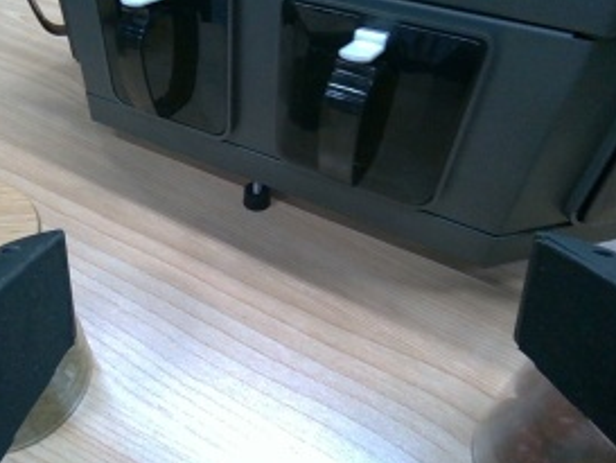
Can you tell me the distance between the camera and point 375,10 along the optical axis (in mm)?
186

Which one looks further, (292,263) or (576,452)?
(292,263)

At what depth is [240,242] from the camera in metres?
0.267

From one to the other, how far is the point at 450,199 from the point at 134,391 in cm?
16.1

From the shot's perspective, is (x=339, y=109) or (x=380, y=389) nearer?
(x=339, y=109)

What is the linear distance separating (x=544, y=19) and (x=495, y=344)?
140mm

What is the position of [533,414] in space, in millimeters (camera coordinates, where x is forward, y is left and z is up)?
(168, -72, -59)

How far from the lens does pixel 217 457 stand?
0.621 feet

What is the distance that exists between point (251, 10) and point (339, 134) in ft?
0.232

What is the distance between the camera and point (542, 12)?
6.60 inches

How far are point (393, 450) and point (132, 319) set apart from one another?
0.129m

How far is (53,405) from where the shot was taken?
17.8 centimetres

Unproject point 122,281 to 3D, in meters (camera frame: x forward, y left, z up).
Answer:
(0.242, 0.095, -0.025)

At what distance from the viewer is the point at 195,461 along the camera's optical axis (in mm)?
187

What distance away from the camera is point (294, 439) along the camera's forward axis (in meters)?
0.198

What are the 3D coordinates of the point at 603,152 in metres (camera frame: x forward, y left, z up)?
(0.205, -0.114, 0.031)

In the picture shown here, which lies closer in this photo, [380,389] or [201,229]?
[380,389]

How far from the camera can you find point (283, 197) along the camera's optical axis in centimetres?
29.5

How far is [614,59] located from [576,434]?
0.397 feet

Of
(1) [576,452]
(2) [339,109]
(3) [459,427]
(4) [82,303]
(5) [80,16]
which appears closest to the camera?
(1) [576,452]

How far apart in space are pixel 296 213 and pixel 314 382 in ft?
0.345

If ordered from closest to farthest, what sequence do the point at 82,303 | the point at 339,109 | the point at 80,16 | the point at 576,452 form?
the point at 576,452 → the point at 339,109 → the point at 82,303 → the point at 80,16

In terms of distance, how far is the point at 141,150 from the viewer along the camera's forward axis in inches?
12.47
